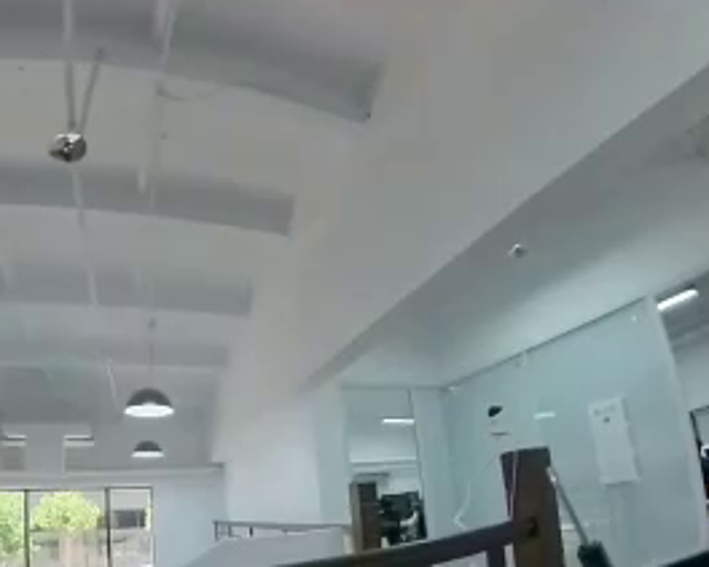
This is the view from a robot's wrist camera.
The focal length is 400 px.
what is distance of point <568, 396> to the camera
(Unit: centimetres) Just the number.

328.6

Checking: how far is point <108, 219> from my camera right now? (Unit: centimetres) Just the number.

361.5

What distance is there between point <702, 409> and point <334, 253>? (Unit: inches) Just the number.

220.9

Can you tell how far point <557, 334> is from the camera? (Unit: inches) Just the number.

137.8

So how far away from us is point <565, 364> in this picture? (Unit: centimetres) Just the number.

339.6

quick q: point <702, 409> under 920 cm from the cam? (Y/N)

Y.

